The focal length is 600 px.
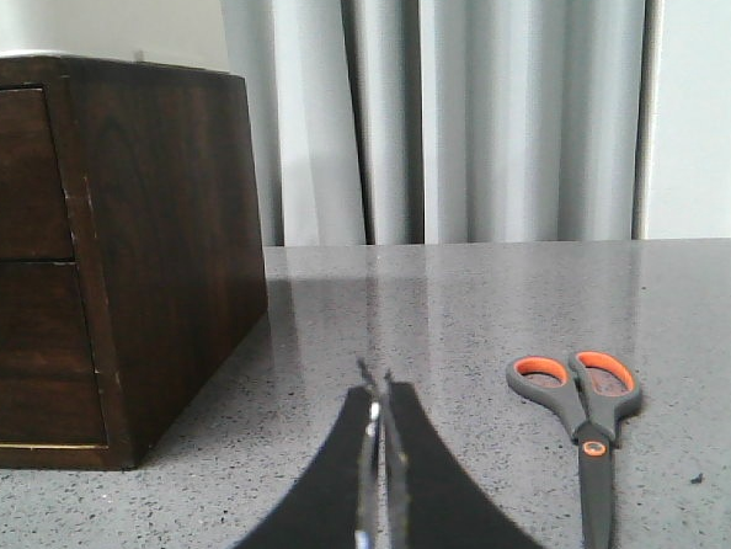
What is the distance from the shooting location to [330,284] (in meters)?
0.63

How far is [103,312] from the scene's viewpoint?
0.977 feet

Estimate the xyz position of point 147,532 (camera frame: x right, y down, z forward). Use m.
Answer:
(-0.098, 0.116, 0.278)

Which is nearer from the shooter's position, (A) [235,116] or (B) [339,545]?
(B) [339,545]

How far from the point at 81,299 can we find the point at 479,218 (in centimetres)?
55.9

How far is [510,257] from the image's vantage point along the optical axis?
68.7cm

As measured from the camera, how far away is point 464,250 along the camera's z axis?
2.391 feet

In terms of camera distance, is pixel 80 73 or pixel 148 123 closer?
pixel 80 73

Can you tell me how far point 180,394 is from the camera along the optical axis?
0.38 metres

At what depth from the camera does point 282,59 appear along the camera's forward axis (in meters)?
0.71

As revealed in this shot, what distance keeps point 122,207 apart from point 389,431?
257 millimetres

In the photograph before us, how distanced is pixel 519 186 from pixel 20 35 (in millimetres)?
567

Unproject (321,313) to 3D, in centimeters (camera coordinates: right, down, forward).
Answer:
(-3.9, 3.5, 54.1)

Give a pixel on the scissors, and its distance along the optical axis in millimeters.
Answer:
(585,443), 309 millimeters

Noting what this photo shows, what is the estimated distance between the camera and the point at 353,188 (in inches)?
30.01

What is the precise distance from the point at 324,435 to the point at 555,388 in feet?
0.46

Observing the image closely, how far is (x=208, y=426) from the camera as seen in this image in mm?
362

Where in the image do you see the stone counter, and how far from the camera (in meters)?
(499, 302), 0.544 meters

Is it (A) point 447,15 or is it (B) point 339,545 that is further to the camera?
(A) point 447,15
